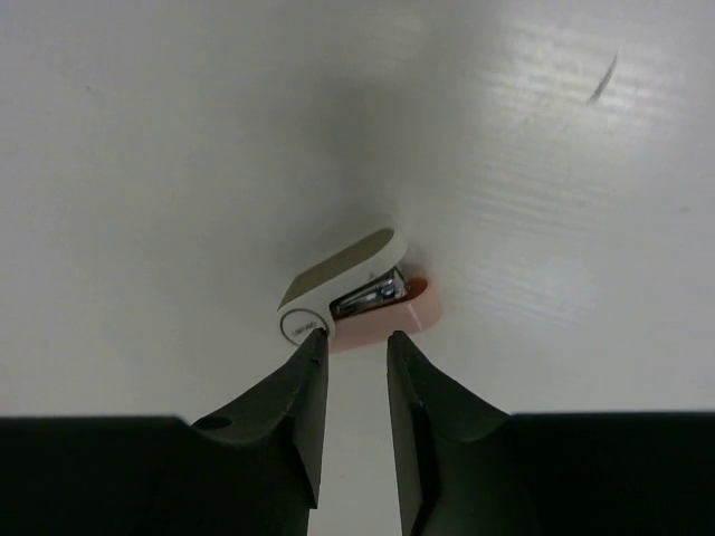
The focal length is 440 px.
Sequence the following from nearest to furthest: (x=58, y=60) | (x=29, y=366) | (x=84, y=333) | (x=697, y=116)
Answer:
(x=697, y=116), (x=58, y=60), (x=84, y=333), (x=29, y=366)

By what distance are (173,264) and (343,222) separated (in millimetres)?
88

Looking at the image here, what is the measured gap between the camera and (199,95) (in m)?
0.167

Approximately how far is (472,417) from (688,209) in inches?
5.53

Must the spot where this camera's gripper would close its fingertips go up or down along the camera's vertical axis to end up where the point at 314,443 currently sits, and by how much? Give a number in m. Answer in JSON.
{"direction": "down", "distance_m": 0.019}

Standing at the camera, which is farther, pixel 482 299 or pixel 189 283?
pixel 189 283

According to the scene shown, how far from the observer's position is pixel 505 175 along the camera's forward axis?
0.165 metres

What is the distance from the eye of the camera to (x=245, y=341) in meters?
0.227

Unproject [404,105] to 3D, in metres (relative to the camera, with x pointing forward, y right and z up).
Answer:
(0.158, 0.014, 0.061)

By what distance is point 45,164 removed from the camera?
0.194 meters

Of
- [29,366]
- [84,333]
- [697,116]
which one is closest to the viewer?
[697,116]

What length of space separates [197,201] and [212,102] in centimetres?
4.4

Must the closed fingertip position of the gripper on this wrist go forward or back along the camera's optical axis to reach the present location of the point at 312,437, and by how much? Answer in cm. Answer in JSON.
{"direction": "back", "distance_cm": 5.0}

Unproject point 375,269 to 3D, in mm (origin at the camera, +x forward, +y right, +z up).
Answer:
(165, 4, 1)

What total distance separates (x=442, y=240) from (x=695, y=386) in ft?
0.448

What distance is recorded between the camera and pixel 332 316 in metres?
0.179

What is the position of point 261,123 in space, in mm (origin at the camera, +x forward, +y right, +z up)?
(169, -40, 58)

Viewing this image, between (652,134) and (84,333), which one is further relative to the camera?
(84,333)

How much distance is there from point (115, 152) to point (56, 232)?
60 millimetres

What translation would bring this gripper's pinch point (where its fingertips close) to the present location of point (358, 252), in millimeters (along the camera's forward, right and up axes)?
(27, 0, 30)

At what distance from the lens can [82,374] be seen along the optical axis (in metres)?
0.262

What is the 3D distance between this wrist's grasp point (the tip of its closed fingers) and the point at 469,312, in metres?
0.069

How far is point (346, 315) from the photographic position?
18.3cm

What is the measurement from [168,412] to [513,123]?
9.79 inches

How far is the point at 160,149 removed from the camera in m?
0.181

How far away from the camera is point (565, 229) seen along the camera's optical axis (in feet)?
0.562

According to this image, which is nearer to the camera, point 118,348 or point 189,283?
point 189,283
